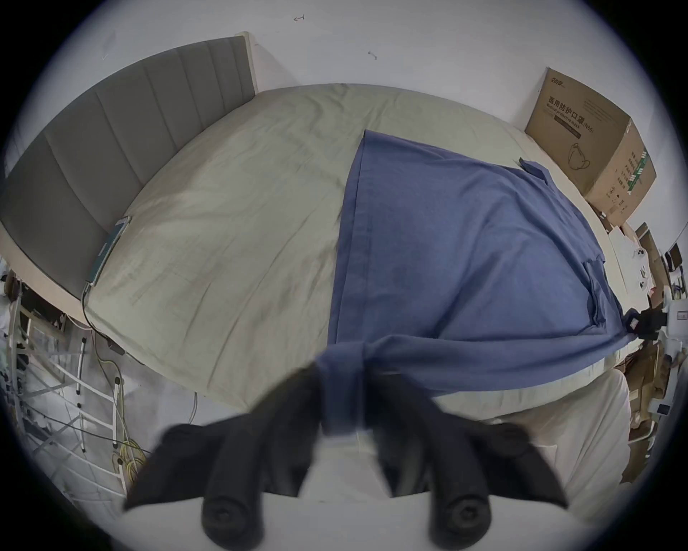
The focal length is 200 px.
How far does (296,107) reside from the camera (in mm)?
465

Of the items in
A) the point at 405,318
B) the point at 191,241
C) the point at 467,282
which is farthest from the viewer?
the point at 191,241

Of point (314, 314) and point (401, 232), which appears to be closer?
point (314, 314)

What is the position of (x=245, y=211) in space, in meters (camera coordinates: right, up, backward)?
(-0.130, 0.087, -0.242)

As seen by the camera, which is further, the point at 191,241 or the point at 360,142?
the point at 360,142

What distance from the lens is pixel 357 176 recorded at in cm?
27.3

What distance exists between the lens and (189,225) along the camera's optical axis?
0.766 ft

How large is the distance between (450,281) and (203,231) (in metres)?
0.30

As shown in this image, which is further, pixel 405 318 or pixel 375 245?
pixel 375 245

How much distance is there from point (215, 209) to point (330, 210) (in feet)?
0.56

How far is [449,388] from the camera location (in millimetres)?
143

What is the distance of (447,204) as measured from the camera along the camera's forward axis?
247 mm

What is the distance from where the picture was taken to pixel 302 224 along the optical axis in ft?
0.74

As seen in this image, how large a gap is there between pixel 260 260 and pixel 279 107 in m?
0.60

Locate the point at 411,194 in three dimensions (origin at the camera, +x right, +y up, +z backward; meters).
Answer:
(0.092, 0.111, -0.255)

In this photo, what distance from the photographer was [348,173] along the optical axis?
10.93 inches

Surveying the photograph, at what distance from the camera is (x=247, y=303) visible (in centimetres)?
17.8

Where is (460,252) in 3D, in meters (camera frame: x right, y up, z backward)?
(0.133, 0.028, -0.208)

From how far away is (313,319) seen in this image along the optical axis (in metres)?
0.17

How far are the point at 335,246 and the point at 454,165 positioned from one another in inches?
10.89

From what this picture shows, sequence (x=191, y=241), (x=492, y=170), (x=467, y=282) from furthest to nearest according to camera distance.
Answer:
(x=492, y=170)
(x=191, y=241)
(x=467, y=282)

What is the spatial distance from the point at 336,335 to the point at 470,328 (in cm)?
12.6

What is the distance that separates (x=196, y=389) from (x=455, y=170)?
462 millimetres
